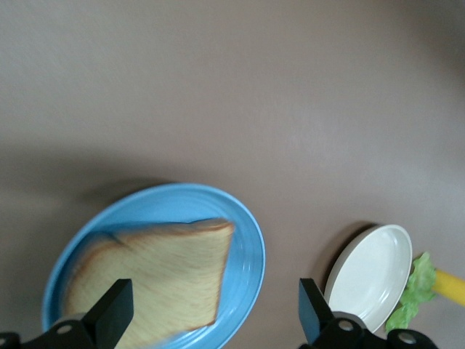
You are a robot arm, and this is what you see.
* **end effector tip to the blue plate at (186, 203) distance:** 11 cm
* **the slice at (173, 262) L-R distance from jaws:** left by 4 cm
